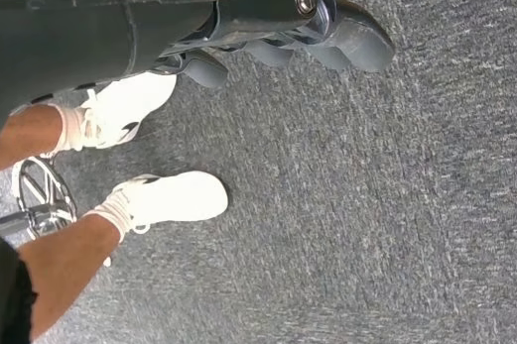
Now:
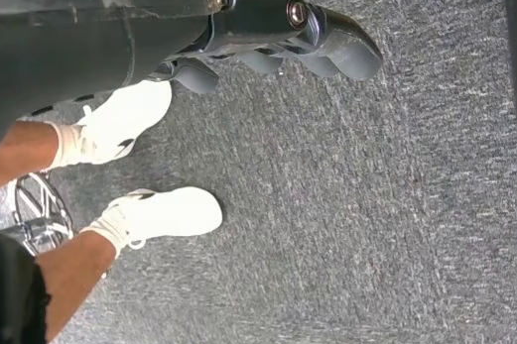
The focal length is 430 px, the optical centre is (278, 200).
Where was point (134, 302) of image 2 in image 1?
[139, 290]
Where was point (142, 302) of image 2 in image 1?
[147, 290]
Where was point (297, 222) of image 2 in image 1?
[304, 205]
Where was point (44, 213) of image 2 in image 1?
[48, 200]
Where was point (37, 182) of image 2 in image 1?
[41, 169]
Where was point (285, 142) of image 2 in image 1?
[292, 122]
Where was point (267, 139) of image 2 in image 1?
[274, 120]
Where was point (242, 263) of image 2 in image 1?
[248, 248]
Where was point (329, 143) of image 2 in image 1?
[338, 122]
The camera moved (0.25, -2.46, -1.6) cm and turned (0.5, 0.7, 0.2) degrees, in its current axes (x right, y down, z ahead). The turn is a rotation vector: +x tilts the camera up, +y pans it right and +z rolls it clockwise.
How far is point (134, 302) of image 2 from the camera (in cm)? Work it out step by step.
Same point in image 1: (139, 290)
Lens distortion: small
Corrected for the turn = (139, 290) rotated by (-0.5, -0.7, -0.2) degrees = (133, 295)
Shift in y = 295 - 302 = -7 px, too small to triangulate
Estimated depth ≈ 114.9 cm
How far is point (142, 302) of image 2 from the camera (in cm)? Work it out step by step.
Same point in image 1: (147, 290)
Lens distortion: small
Corrected for the turn = (147, 290) rotated by (-0.5, -0.7, -0.2) degrees = (141, 295)
Shift in y = 295 - 302 = -7 px, too small to triangulate
Estimated depth ≈ 112.5 cm
